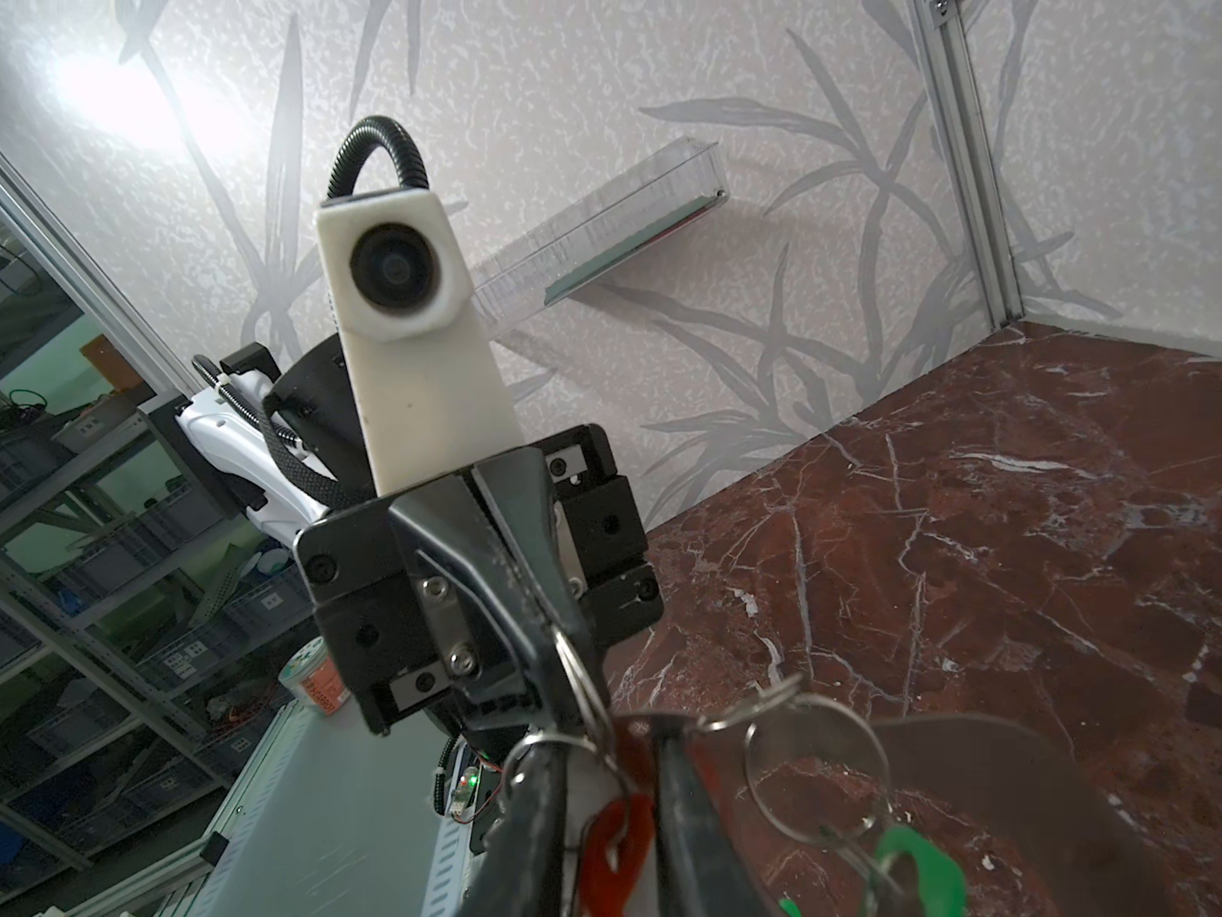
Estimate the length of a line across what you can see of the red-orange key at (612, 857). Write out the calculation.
Real size ≈ 1.0 cm
Endpoints: (582, 848), (642, 866)
Apparent size = √((642 − 582)² + (866 − 848)²) = 63 px
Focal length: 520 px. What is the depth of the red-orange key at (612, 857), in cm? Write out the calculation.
Distance from the camera = focal length × real size ÷ apparent size = 520 × 1.0 ÷ 63 = 8.3 cm
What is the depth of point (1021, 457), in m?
0.498
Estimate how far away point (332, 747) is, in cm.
74.1
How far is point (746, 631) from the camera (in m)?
0.508
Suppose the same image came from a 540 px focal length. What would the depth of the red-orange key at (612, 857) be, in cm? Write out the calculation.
Distance from the camera = focal length × real size ÷ apparent size = 540 × 1.0 ÷ 63 = 8.6 cm
